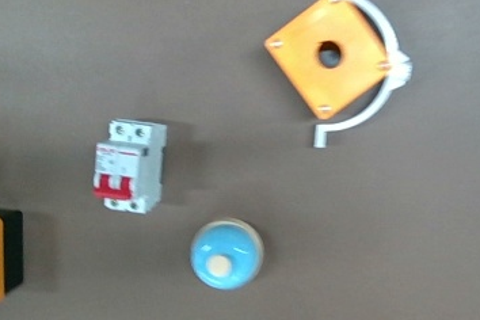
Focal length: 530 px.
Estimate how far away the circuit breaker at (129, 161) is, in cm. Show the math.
Physical size ~ 7.7 cm
Endpoints: (124, 210), (134, 121)
Apparent size = sqrt((134 - 124)**2 + (210 - 121)**2) = 90 px
Distance = focal length * physical size / apparent size = 530 * 7.7 / 90 = 45.3 cm
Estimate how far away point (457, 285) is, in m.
0.49
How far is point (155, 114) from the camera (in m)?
0.49
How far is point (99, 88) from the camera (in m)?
0.49
